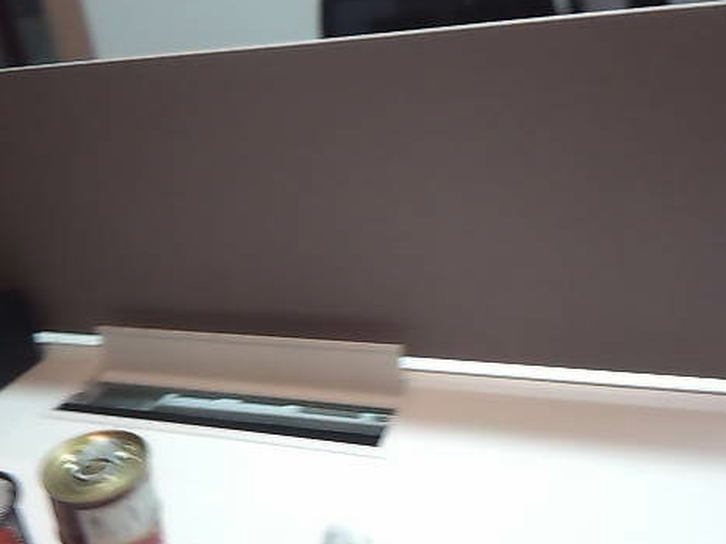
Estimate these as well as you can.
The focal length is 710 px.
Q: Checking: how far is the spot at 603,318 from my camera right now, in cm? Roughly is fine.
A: 67 cm
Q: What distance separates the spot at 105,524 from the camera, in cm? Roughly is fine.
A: 35 cm
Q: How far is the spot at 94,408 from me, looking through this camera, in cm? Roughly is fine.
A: 76 cm
